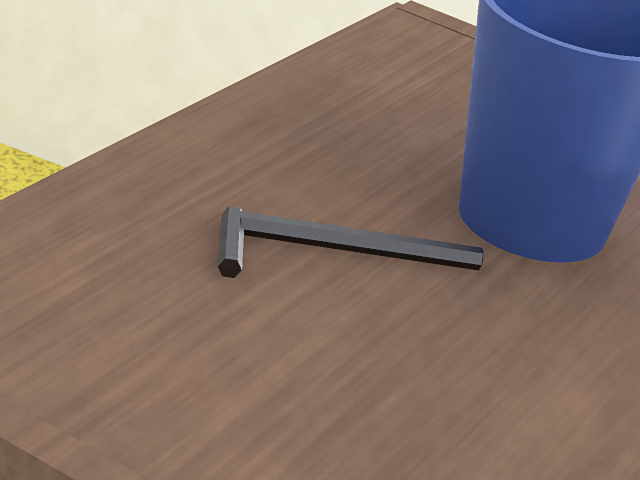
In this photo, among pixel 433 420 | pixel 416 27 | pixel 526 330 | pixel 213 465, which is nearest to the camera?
pixel 213 465

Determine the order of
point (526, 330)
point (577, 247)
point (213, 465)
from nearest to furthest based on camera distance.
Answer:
point (213, 465)
point (526, 330)
point (577, 247)

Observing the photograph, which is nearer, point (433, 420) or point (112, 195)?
point (433, 420)

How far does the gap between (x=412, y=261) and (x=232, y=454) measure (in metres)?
0.120

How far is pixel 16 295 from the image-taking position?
0.458 m

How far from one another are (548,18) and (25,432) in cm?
23.3

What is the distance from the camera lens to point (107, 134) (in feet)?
11.236

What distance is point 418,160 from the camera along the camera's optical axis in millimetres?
573

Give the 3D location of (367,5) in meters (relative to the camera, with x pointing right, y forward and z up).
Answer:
(0.088, 3.077, 0.433)

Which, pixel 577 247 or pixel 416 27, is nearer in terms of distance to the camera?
pixel 577 247

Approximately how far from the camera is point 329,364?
457 millimetres

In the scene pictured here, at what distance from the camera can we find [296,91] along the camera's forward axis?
602 mm

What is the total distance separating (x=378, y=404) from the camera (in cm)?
44.5

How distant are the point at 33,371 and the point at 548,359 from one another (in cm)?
14.8

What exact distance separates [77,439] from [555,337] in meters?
0.154

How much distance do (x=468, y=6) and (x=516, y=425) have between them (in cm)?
260.4

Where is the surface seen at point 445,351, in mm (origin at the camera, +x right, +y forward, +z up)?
(36, 473, -32)

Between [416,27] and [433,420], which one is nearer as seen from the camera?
[433,420]

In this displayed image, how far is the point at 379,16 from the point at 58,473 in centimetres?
32.8

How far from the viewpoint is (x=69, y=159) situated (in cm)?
348.9

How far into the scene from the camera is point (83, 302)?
1.512 feet

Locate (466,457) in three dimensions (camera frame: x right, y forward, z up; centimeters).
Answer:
(3.8, 43.2, -5.6)

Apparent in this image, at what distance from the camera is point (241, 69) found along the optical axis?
3.237m
